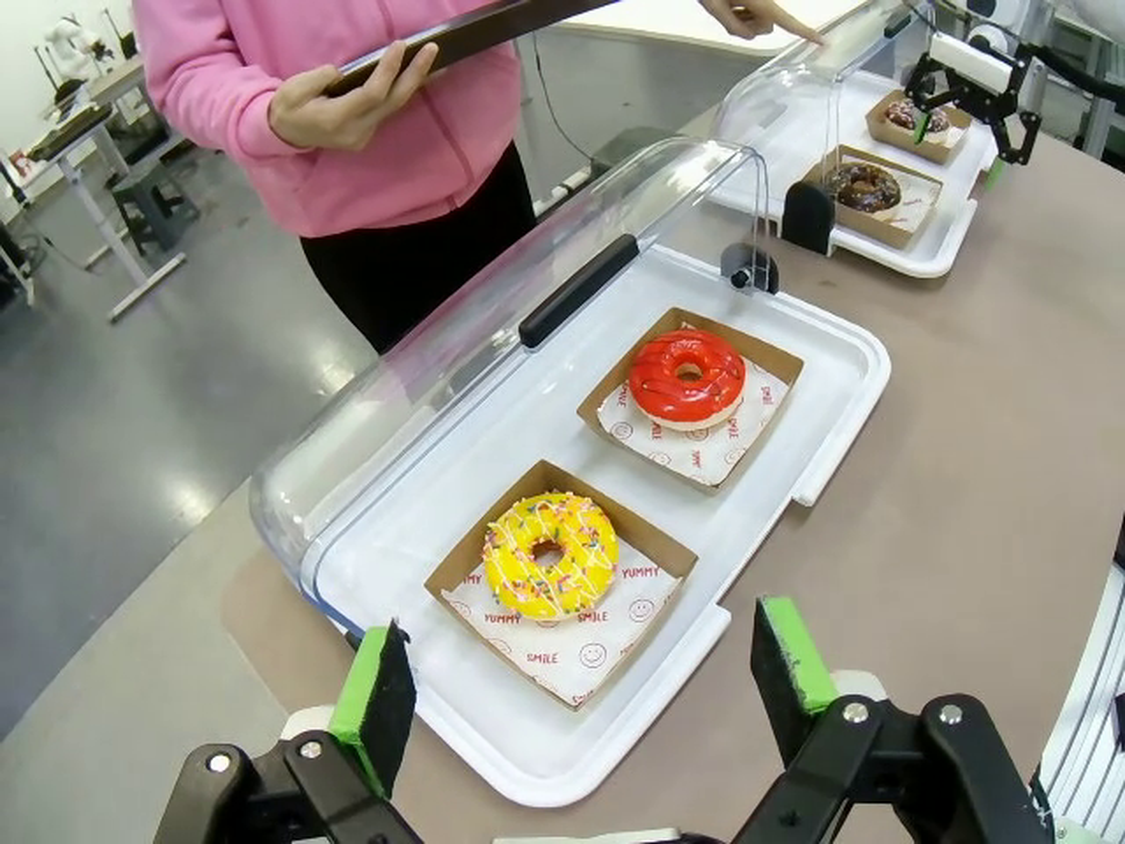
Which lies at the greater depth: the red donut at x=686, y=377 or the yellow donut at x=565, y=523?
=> the red donut
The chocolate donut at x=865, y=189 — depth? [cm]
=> approx. 62.2 cm
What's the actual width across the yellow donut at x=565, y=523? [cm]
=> approx. 9.0 cm
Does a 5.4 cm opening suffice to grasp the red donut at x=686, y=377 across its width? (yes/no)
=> no
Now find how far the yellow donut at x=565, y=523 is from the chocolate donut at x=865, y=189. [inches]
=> approx. 20.1 in
